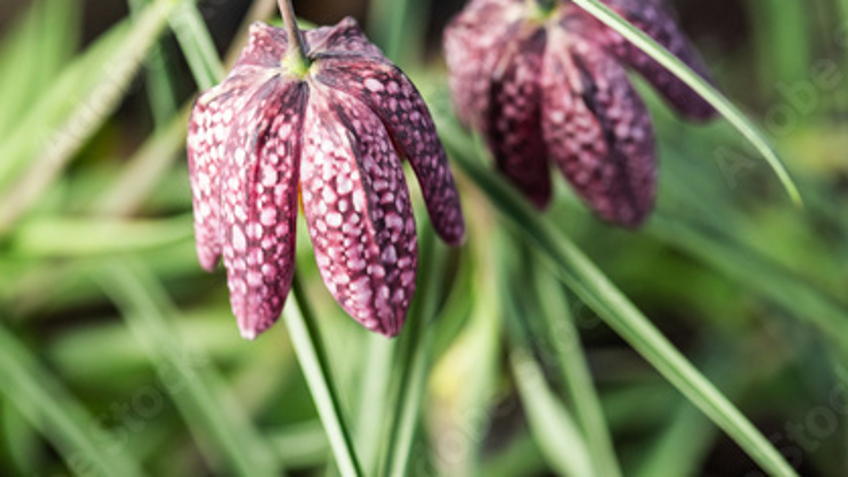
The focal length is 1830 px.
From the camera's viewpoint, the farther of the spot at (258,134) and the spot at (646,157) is the spot at (646,157).
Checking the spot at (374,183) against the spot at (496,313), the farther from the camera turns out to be the spot at (496,313).
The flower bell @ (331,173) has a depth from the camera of 23.5 cm.
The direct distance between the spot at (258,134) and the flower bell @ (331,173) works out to 1.1 cm.
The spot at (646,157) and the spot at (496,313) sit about 6.4 cm from each other.
